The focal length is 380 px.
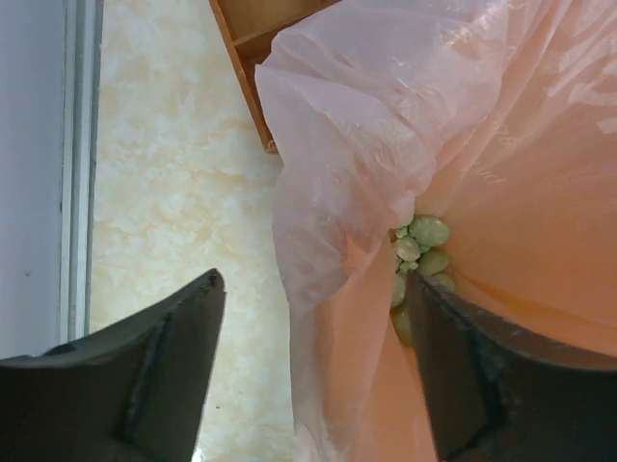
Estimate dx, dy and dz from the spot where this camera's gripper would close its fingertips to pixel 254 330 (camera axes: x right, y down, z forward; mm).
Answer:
(-62, 82, 235)

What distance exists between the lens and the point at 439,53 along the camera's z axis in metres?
0.103

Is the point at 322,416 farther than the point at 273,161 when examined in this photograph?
No

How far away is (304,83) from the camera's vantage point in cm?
11.0

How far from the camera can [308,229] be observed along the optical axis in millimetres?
108

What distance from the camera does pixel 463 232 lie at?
31.3 cm

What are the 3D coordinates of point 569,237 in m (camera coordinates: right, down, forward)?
(0.164, 0.004, 0.239)

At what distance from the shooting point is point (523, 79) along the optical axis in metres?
0.138

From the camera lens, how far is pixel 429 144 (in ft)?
0.389

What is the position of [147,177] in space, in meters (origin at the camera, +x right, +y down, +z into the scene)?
(-0.162, -0.053, 0.365)

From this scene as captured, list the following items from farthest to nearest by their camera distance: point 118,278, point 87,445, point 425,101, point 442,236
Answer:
point 118,278
point 442,236
point 425,101
point 87,445

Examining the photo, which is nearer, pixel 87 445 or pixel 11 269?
pixel 87 445

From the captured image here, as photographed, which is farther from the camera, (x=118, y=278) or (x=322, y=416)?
(x=118, y=278)

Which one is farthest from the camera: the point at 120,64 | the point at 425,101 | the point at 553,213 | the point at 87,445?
the point at 120,64

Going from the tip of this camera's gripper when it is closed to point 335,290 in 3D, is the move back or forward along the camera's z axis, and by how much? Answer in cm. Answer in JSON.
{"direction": "back", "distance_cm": 3.4}

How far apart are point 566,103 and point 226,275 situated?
30.8cm

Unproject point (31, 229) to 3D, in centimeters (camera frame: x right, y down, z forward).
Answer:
(-28.6, -0.2, 37.7)

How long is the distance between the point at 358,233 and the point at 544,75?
0.314 ft

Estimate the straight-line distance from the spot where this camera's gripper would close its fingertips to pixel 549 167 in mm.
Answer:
161

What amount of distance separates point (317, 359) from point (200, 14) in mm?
343

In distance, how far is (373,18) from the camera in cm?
10.8

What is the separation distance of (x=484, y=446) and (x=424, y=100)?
0.289 ft

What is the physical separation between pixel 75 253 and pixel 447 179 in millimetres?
372

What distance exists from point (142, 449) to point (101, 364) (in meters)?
0.028

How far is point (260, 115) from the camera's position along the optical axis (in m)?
0.305

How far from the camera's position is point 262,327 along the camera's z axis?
383mm

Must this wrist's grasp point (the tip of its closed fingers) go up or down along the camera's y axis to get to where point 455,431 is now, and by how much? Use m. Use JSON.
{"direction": "down", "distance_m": 0.033}
